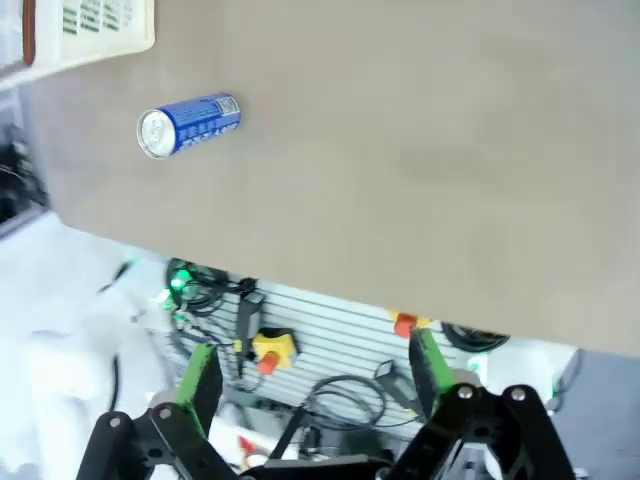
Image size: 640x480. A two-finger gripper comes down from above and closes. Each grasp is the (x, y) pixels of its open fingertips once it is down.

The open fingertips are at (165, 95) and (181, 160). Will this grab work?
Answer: Yes

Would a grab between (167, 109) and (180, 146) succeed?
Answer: No

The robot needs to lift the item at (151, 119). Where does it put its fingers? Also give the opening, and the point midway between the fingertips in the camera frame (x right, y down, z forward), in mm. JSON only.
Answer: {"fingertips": [[166, 95], [184, 158]], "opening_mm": 72, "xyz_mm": [-152, -128, 349]}

